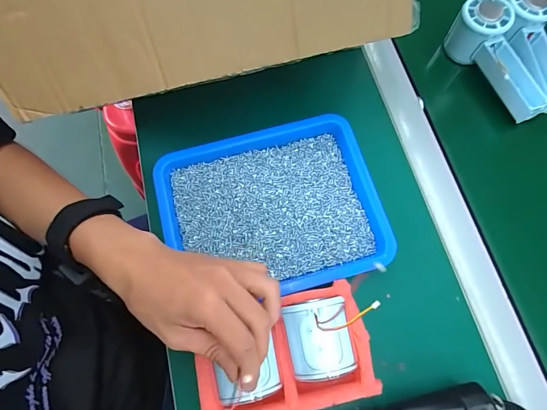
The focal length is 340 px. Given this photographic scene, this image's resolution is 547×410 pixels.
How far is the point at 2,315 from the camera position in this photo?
0.271 metres

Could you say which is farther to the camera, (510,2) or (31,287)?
(510,2)

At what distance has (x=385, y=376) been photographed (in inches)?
12.54

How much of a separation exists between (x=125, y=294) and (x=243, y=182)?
0.548 ft

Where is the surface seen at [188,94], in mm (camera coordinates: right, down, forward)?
(-104, -137, 421)

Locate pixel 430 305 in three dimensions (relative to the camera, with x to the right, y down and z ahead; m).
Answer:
(0.158, 0.101, 0.344)

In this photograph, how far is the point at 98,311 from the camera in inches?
13.58

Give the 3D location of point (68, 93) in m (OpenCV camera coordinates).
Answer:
(-0.171, -0.094, 0.287)

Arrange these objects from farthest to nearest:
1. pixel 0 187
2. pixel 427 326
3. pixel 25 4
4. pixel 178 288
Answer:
1. pixel 427 326
2. pixel 0 187
3. pixel 25 4
4. pixel 178 288

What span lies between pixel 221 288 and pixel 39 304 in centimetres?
20.0

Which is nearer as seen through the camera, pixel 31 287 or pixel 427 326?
pixel 31 287

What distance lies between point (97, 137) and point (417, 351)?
1.244 meters

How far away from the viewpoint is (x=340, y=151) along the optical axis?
38.4cm

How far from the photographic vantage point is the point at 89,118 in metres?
1.191

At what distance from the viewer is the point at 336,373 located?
0.265m

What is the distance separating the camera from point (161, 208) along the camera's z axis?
0.352 meters

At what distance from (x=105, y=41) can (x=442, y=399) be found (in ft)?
1.327

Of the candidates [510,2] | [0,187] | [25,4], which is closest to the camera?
[25,4]

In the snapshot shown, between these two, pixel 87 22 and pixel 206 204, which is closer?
pixel 87 22

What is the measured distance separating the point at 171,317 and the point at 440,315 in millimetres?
259

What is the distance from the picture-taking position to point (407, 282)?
1.175 feet

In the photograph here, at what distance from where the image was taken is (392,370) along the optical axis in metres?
0.321

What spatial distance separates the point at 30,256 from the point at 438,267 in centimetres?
39.2
